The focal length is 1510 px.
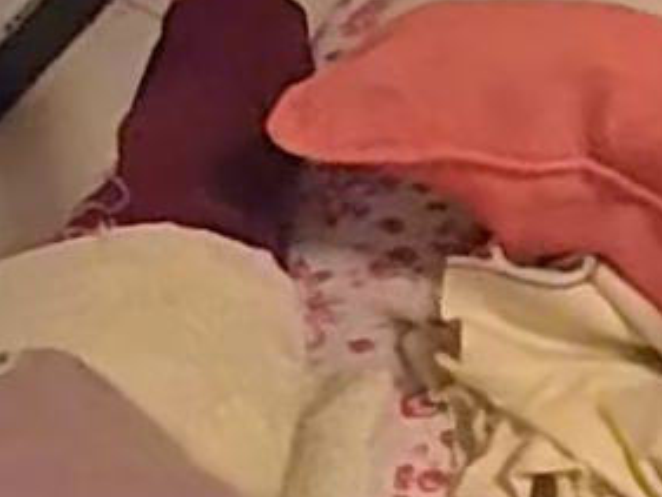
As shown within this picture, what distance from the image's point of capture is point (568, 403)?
2.052 feet

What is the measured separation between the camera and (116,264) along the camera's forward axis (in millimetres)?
620

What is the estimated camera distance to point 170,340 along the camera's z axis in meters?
0.590

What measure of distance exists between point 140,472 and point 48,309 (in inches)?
5.07

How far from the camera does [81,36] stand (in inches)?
55.84

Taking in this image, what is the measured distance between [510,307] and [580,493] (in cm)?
8.5

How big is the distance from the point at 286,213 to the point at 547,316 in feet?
0.515

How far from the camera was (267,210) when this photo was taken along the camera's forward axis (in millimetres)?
748

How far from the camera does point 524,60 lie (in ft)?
2.056

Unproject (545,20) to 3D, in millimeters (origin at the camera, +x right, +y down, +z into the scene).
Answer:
(88, -94, 626)

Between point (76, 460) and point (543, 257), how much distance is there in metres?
0.257

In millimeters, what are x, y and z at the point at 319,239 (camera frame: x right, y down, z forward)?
(-6, -5, 753)

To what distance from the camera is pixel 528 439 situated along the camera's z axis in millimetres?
627

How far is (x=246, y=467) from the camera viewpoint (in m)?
0.590

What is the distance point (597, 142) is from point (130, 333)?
206 mm

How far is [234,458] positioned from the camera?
1.914ft

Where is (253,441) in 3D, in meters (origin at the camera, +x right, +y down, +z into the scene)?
(-0.031, 0.077, 0.602)
